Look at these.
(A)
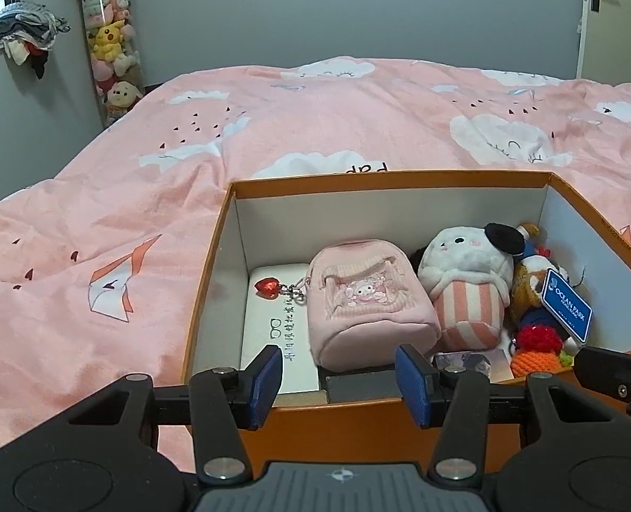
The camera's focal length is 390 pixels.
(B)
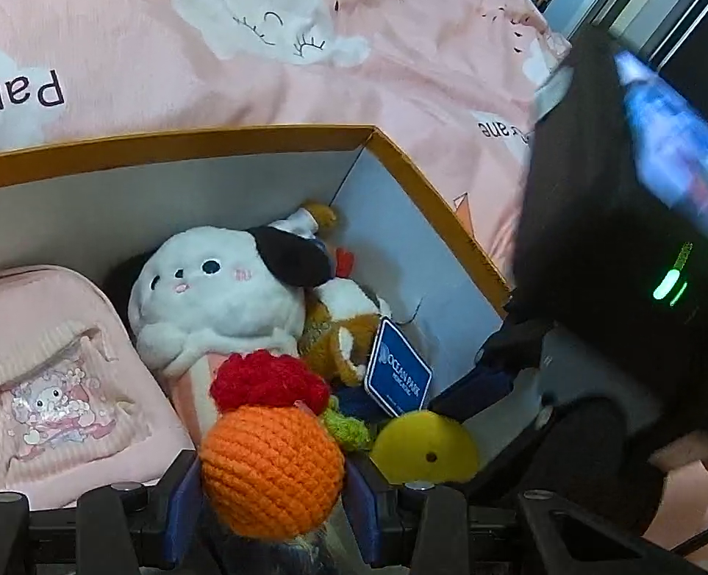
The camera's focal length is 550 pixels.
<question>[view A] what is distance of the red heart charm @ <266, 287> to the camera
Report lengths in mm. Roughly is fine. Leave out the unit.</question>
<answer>321</answer>
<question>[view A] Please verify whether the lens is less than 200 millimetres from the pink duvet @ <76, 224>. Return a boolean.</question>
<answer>false</answer>
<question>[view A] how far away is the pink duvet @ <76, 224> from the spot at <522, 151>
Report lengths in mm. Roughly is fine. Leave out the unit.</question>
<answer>609</answer>
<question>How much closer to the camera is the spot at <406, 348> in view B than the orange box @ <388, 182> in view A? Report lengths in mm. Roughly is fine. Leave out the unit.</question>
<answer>60</answer>
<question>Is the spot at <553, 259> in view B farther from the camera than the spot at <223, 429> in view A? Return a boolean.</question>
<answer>true</answer>
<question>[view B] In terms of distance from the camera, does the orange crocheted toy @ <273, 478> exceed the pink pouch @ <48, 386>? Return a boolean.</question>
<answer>false</answer>
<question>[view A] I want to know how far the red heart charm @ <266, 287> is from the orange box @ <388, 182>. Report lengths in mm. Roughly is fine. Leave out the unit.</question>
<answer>130</answer>
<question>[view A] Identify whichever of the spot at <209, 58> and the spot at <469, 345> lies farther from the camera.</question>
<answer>spot at <209, 58></answer>
